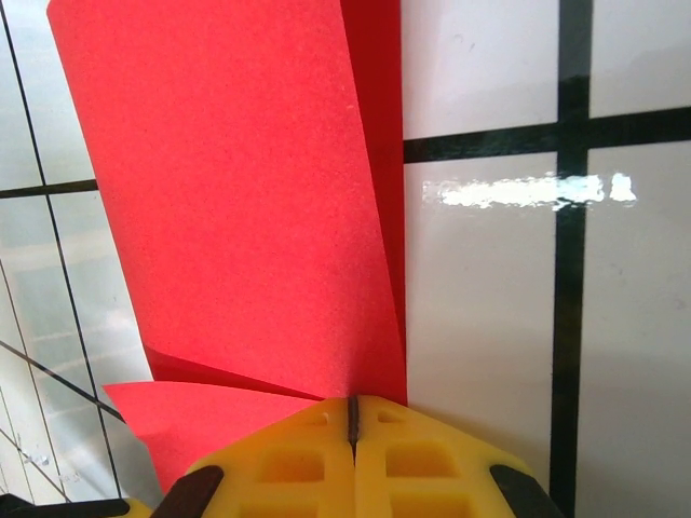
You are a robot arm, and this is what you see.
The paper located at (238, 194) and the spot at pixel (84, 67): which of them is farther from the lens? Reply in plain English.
Between the paper located at (238, 194) and the spot at pixel (84, 67), the more distant from the lens is the spot at pixel (84, 67).
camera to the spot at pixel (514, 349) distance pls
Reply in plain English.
Relative to the camera, the spot at pixel (514, 349) sits at a depth of 70 millimeters.
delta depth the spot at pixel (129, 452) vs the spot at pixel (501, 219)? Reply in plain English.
The depth gap between the spot at pixel (501, 219) and the farther spot at pixel (129, 452) is 125 millimeters.
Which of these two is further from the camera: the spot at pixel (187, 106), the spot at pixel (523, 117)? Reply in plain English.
Comparing the spot at pixel (187, 106) with the spot at pixel (523, 117), the object at greater depth is the spot at pixel (187, 106).
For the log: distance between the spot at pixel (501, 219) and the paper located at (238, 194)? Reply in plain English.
The Euclidean distance from the spot at pixel (501, 219) to the paper located at (238, 194) measures 58 millimeters.
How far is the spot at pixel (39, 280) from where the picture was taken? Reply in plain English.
The spot at pixel (39, 280) appears at a camera distance of 211 millimeters.
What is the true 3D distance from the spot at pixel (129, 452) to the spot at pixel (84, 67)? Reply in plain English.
distance from the spot at pixel (129, 452) to the spot at pixel (84, 67) is roughly 160 millimeters
